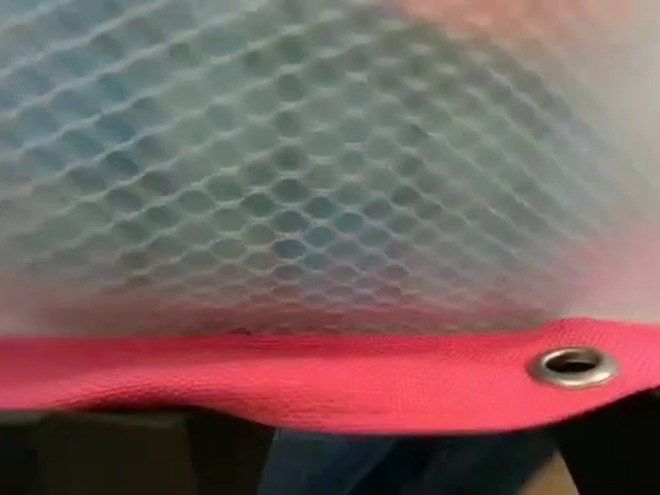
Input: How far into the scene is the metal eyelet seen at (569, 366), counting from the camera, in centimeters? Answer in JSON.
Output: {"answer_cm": 7.3}
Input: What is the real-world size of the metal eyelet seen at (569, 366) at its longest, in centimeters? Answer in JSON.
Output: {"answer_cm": 1.4}
